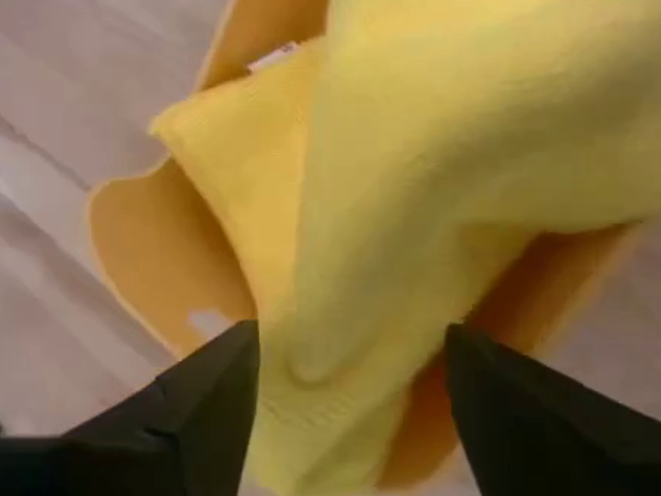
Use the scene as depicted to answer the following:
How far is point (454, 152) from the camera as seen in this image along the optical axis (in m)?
0.097

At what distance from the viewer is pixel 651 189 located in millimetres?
108

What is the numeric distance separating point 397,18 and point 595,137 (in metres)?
0.046

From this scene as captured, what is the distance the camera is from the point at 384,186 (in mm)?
100

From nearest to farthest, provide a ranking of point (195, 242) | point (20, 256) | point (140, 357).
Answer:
point (195, 242) < point (140, 357) < point (20, 256)

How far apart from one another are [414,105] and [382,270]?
3.5 cm

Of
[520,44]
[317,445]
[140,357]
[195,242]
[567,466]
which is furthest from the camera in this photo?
[140,357]

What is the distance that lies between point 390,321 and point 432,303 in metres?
0.012

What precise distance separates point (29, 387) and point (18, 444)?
362 millimetres

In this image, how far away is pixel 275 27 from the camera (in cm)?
17.7

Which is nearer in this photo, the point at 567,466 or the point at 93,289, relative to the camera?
the point at 567,466

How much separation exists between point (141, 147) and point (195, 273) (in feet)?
0.363

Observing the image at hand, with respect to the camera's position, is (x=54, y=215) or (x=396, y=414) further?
(x=54, y=215)

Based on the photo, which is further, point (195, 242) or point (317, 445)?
point (195, 242)

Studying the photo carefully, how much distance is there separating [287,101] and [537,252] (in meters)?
0.094

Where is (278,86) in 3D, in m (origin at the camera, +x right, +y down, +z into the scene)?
(-0.018, -0.056, 0.167)

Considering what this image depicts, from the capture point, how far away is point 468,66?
0.305 feet

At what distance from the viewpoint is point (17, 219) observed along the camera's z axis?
31.1cm

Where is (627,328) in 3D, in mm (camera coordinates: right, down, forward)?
(103, 28, 172)

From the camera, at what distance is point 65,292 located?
0.299 meters

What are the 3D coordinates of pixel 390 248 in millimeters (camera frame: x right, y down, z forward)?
(13, 0, 105)

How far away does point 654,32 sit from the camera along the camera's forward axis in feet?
0.277

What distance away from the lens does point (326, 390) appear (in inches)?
4.57
